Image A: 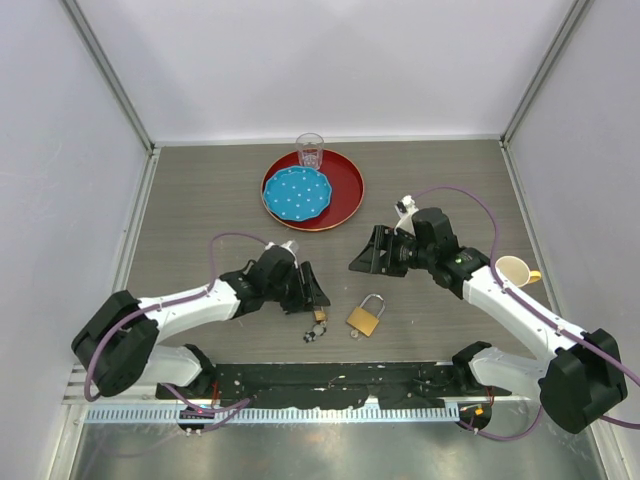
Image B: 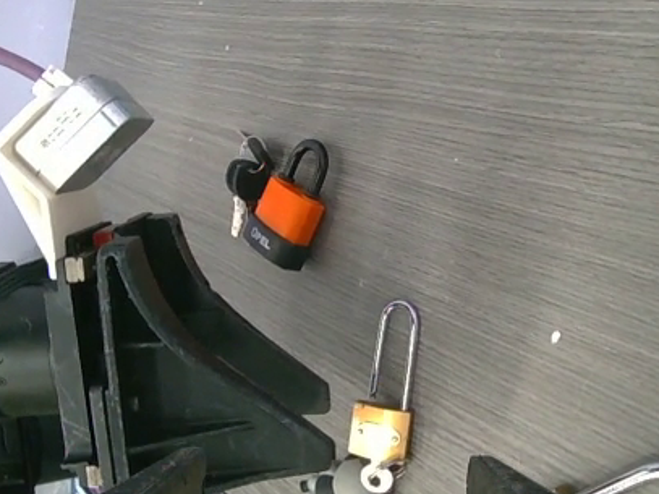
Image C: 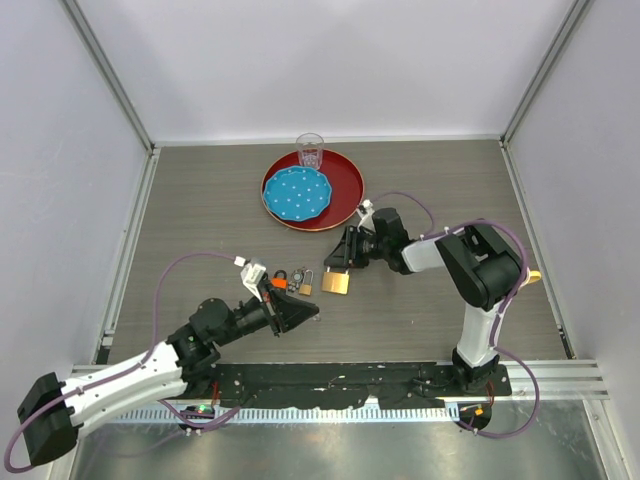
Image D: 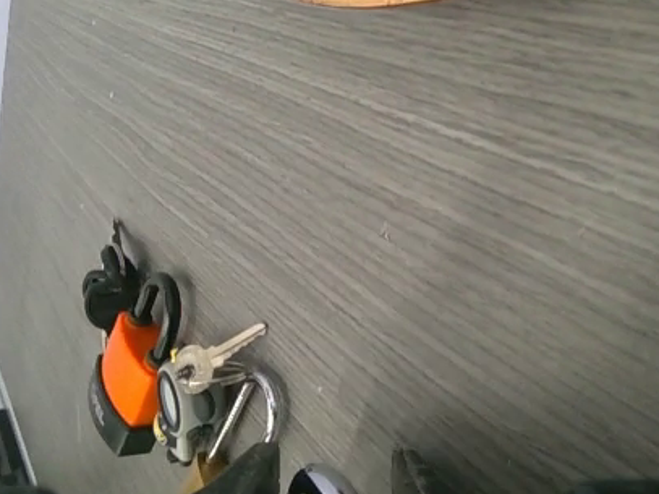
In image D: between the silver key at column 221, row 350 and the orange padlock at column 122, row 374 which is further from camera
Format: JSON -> {"value": "orange padlock"}
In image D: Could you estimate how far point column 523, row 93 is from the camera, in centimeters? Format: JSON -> {"value_cm": 11.8}
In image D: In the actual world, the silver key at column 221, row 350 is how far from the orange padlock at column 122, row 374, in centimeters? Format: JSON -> {"value_cm": 7.1}
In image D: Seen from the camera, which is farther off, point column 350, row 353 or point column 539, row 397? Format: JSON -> {"value": "point column 350, row 353"}
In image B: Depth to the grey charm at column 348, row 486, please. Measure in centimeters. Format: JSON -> {"value_cm": 33.5}
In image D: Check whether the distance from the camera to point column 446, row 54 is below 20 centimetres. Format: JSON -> {"value": true}
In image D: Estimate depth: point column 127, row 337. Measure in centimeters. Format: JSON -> {"value_cm": 26.3}
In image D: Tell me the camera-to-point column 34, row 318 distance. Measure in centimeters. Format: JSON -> {"value_cm": 47.7}
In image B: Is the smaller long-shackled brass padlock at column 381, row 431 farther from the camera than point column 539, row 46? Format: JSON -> {"value": true}
